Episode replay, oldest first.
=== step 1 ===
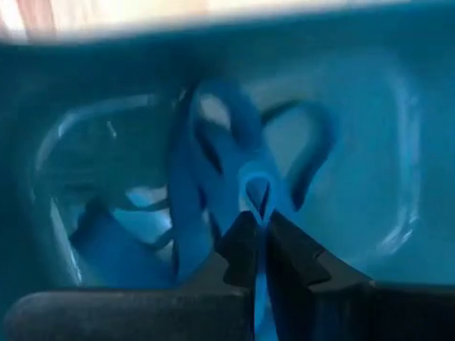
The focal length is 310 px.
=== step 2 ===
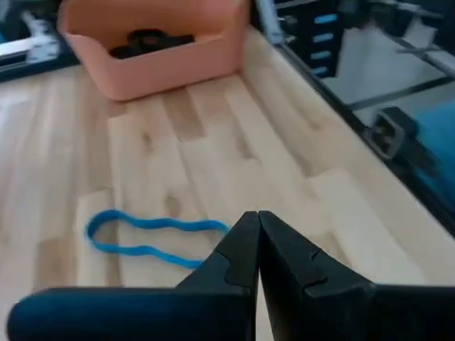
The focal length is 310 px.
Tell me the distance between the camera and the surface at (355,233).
305 mm
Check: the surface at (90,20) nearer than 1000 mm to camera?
yep
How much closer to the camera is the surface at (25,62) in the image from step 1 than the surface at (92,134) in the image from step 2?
303 mm
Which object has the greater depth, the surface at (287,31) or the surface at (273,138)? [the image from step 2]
the surface at (287,31)
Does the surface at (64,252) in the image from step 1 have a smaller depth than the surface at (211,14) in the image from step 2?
yep
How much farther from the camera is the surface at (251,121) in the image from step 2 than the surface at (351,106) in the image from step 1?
230 mm
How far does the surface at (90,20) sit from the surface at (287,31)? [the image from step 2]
400 mm
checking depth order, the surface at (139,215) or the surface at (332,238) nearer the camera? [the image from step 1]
the surface at (139,215)
